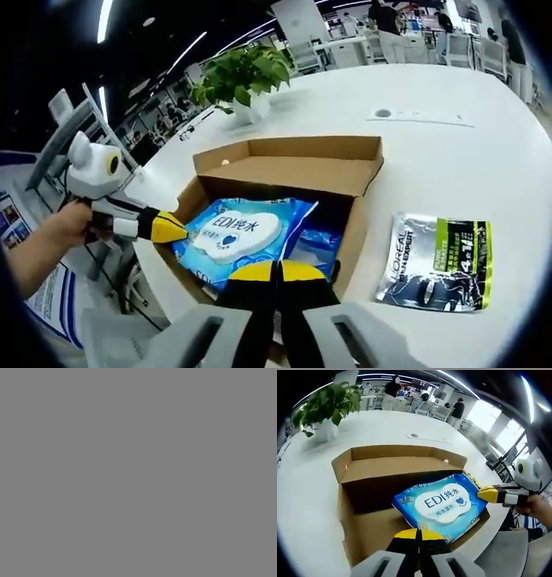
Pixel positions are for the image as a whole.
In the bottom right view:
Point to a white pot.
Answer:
(325, 431)

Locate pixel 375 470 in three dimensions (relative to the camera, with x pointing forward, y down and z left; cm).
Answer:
(18.0, -0.8, 7.9)

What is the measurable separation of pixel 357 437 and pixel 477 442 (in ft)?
15.832

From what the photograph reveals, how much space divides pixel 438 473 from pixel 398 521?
141 mm

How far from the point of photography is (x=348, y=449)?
211 millimetres

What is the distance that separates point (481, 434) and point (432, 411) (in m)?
2.644

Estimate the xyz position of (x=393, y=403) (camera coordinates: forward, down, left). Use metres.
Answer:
(2.104, -1.951, 0.600)

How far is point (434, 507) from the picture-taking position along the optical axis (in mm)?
136

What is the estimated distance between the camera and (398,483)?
181mm

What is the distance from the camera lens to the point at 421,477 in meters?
0.198

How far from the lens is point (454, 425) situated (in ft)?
10.130

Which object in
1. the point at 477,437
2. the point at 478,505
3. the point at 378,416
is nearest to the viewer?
the point at 478,505

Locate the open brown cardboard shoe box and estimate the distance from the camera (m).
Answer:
(383, 468), 0.193 m

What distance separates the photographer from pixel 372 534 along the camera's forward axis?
15.4 cm

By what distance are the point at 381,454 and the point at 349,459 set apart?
0.343ft

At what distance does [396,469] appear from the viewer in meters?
0.195

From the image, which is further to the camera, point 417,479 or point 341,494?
point 417,479

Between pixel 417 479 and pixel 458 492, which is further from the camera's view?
pixel 417 479

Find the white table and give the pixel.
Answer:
(311, 497)

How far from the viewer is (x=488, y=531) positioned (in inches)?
8.88
